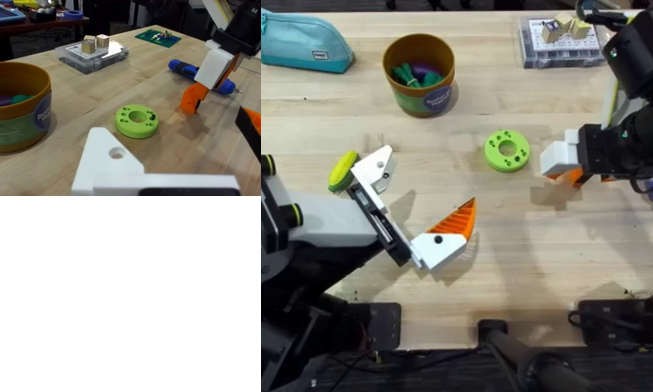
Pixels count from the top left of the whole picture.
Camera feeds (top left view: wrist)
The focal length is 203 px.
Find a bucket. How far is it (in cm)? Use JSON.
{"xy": [5, 112], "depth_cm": 27.3}
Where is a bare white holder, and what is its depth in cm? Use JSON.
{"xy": [109, 163], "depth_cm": 10.1}
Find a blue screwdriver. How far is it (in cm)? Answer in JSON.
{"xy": [183, 68], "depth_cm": 60.4}
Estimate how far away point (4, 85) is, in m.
0.376
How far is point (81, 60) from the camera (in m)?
0.567
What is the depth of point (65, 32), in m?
2.889
